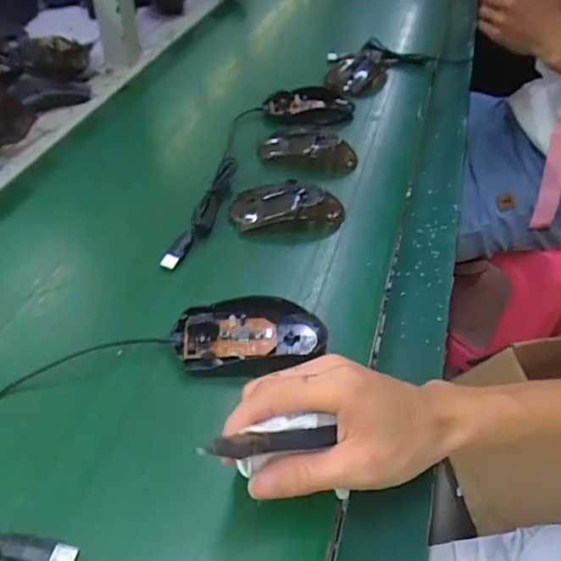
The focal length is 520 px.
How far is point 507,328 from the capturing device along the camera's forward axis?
1.009 m

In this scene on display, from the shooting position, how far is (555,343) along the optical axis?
878 millimetres

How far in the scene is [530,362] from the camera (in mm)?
885

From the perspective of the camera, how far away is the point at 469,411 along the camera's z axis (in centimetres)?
31.2

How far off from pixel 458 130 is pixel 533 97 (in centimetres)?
37.2

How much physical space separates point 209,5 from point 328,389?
872mm

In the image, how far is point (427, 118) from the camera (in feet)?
2.147

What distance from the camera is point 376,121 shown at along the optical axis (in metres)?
0.634

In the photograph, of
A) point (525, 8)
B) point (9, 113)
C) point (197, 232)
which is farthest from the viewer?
point (525, 8)

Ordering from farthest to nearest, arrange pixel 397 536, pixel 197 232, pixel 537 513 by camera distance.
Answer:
1. pixel 537 513
2. pixel 197 232
3. pixel 397 536

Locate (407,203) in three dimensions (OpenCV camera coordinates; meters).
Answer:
(0.131, -0.079, 0.540)

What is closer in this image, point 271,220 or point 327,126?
point 271,220

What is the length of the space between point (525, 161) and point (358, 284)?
22.23 inches

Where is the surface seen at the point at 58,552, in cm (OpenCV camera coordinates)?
(-12.3, 15.1, 28.9)

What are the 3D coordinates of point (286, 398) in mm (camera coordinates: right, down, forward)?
(3, 64, 281)

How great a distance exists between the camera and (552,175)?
830 millimetres

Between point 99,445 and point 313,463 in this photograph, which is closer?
point 313,463

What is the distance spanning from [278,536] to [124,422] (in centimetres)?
12.9

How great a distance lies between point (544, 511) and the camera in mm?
727

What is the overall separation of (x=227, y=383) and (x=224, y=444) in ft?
0.378

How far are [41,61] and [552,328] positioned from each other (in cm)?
98.2

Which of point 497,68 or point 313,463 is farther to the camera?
point 497,68

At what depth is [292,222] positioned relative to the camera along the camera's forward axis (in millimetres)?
484
